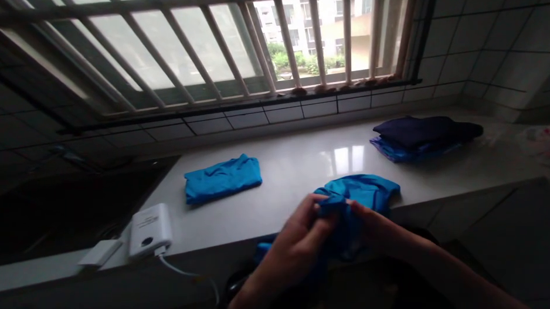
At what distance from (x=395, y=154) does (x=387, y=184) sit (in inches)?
5.48

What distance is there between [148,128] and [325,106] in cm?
68.5

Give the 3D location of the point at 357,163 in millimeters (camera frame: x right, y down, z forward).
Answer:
(534, 85, 1134)

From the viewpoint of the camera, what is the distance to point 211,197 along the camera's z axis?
55.0 cm

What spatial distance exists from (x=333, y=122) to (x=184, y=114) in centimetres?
59.1

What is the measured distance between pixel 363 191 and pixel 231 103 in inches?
24.12

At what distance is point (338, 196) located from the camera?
21.2 cm

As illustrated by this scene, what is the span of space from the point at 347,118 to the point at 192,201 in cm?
68.3

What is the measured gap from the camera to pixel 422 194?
0.42m

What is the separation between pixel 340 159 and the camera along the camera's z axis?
1.02 metres

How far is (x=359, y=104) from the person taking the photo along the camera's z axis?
2.343ft

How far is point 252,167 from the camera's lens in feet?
2.04

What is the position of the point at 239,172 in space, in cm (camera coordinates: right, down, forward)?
(-10.2, 7.1, 60.9)

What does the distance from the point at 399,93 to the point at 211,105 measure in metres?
0.76

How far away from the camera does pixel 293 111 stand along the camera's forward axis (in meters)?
0.75

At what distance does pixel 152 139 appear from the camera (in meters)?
0.84

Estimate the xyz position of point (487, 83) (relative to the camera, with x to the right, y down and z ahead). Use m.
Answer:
(0.818, -0.365, 0.529)

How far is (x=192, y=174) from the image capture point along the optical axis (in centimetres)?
62.4
